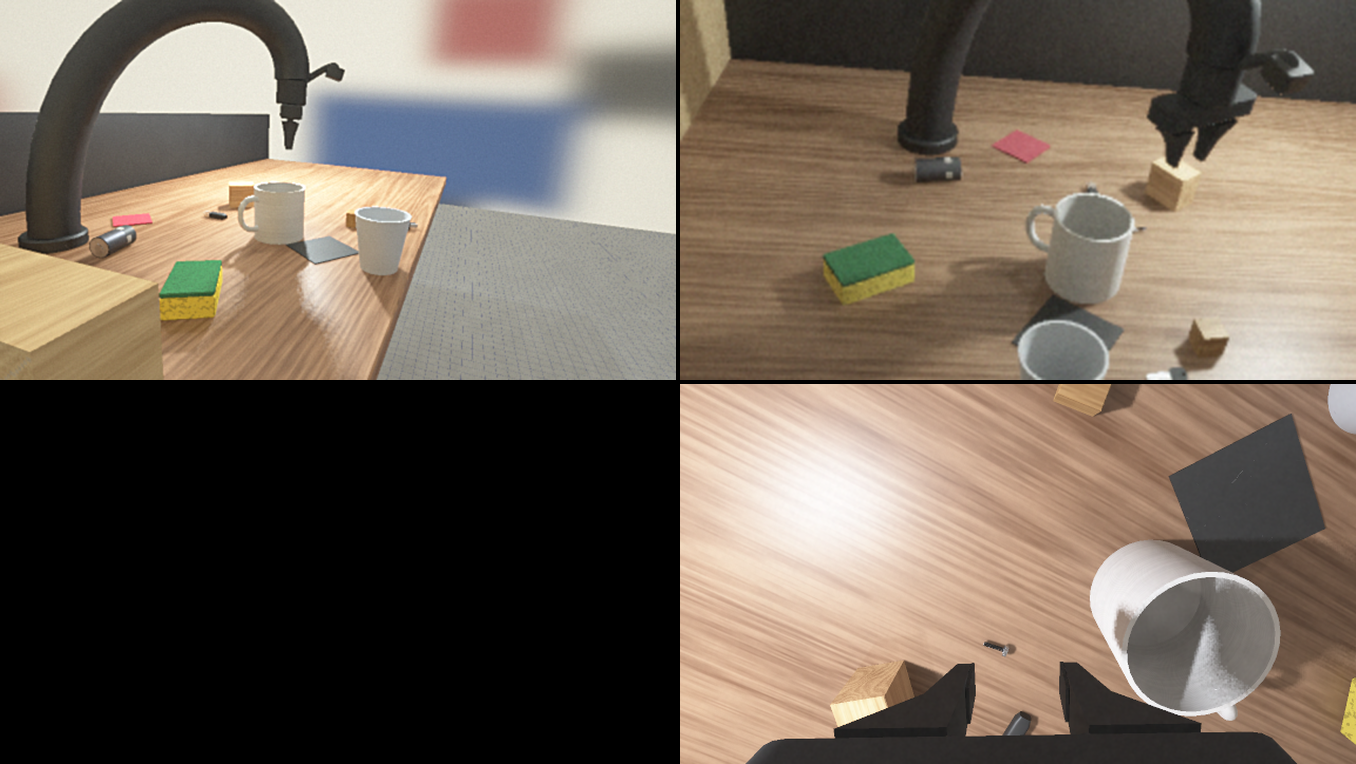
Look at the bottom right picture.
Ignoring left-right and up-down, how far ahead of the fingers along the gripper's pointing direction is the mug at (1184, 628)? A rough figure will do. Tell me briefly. 15 cm ahead.
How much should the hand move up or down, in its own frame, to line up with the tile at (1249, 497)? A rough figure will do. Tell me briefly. 7 cm up relative to the gripper axis.
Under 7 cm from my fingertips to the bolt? no
